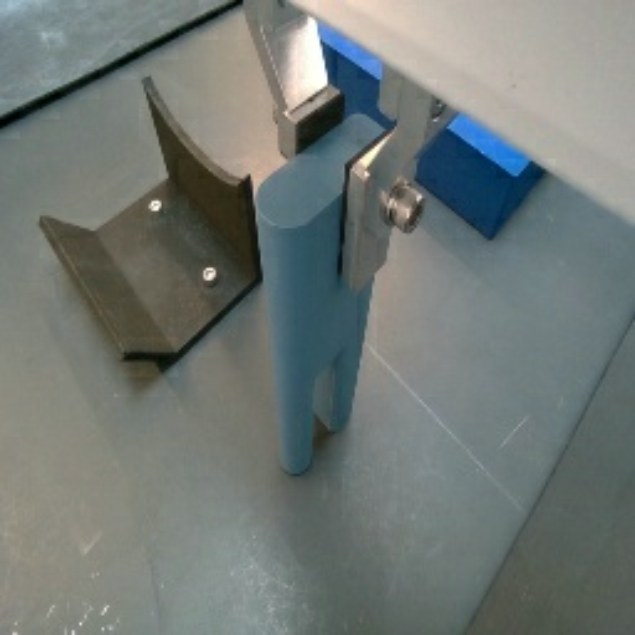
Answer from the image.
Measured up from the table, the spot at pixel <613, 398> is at 1.6 centimetres.
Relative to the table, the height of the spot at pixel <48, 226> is 3.6 centimetres.
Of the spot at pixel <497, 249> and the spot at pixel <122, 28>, the spot at pixel <497, 249> is lower.
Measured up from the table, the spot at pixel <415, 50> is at 19.0 centimetres.
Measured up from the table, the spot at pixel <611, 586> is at 4.1 centimetres.
